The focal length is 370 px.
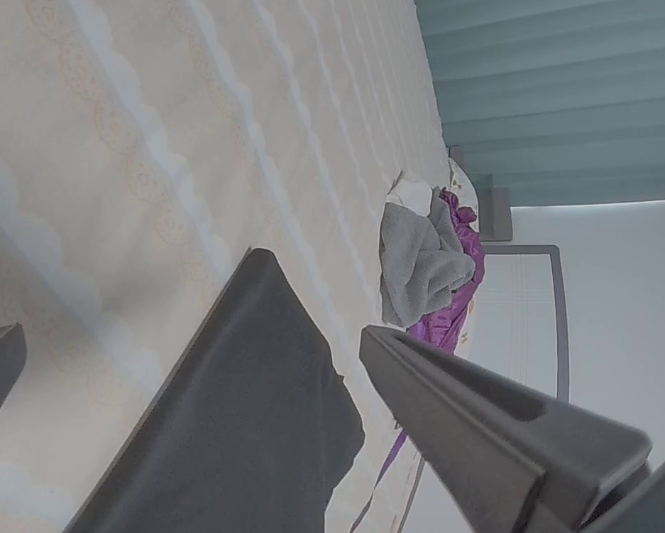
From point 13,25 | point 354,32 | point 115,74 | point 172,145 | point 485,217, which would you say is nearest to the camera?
point 13,25

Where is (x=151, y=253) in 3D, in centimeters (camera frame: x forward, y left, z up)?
(15.9, 8.3, 0.3)

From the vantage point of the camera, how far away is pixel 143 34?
5.25 inches

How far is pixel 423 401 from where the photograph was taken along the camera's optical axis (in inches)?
3.46

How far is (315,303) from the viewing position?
1.107ft

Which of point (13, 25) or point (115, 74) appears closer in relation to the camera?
point (13, 25)

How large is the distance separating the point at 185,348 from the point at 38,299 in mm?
90

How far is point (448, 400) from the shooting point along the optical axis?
79mm

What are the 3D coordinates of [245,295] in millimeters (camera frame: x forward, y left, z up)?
(217, 49, -18)

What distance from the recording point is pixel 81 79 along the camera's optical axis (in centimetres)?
10.9

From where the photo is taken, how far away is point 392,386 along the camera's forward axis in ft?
0.331

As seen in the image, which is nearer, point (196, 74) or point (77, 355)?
point (77, 355)

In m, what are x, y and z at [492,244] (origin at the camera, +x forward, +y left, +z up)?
(1.728, -0.725, 0.070)

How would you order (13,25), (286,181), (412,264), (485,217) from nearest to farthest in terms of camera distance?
(13,25)
(286,181)
(412,264)
(485,217)

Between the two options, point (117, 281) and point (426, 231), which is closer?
point (117, 281)

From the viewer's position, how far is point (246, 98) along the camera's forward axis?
216mm

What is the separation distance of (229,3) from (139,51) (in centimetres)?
9.2

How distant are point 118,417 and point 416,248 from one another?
0.454 meters

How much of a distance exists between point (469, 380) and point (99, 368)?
140mm

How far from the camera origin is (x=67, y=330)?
0.402 ft

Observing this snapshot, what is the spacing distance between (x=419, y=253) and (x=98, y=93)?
483 millimetres

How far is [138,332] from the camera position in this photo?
0.519 feet

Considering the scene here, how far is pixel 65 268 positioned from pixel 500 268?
1718mm
